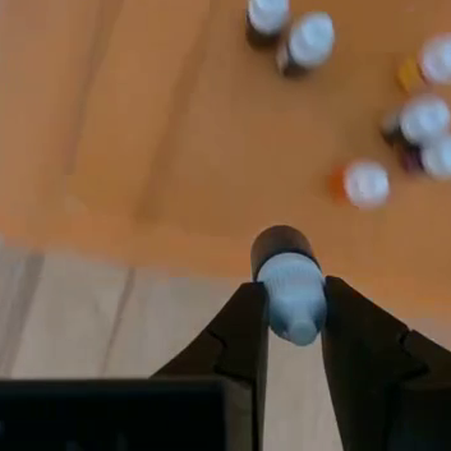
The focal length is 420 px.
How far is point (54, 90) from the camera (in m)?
0.207
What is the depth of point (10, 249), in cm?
21.1
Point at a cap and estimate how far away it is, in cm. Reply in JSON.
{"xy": [447, 54], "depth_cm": 18.1}
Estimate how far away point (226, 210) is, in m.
0.219
